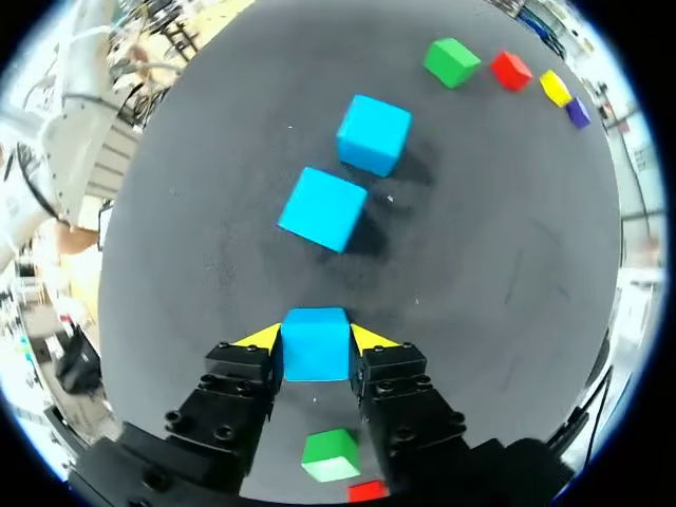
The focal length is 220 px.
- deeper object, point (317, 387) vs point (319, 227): Point (317, 387)
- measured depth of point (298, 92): 5.0 in
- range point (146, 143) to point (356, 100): 7.0 in
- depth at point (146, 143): 5.3 in
